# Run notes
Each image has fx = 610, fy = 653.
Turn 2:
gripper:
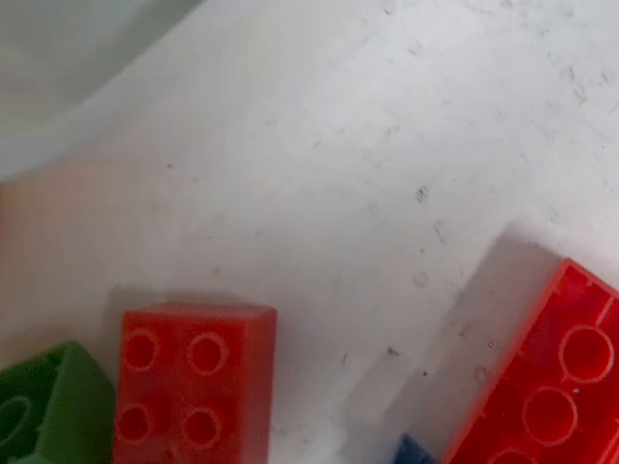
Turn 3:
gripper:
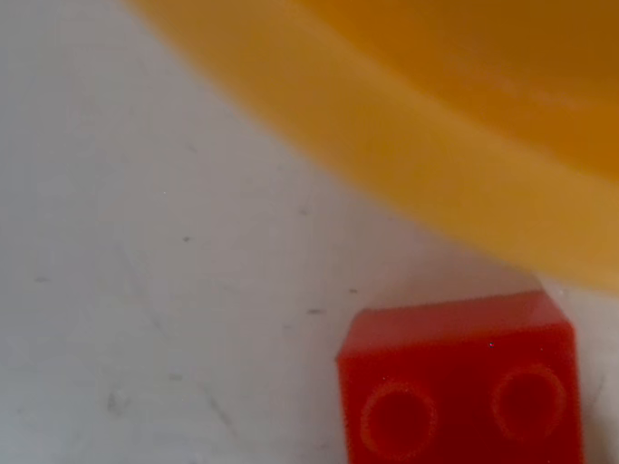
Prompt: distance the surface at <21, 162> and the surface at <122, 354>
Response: About 3.0 centimeters.

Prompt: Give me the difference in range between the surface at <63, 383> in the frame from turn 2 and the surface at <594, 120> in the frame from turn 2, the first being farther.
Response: by 2.4 centimeters

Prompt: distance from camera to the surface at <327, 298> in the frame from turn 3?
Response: About 10.1 centimeters.

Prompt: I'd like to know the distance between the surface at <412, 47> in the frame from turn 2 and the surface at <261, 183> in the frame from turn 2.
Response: The distance is about 5.5 centimeters.

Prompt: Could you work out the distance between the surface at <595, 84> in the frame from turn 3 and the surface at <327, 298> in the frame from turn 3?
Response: Around 5.3 centimeters.

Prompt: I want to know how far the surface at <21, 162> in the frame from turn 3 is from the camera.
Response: 10.7 centimeters from the camera.

